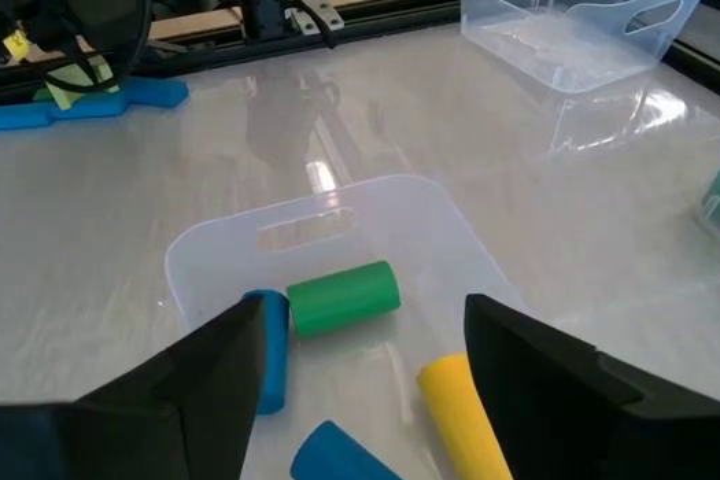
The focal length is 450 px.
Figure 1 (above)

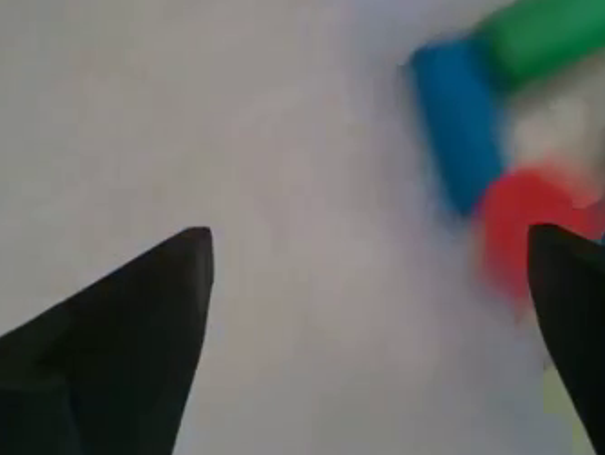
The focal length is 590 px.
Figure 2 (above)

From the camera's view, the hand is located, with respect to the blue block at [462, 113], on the left.
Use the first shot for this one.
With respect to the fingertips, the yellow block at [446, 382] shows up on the right side of the frame.
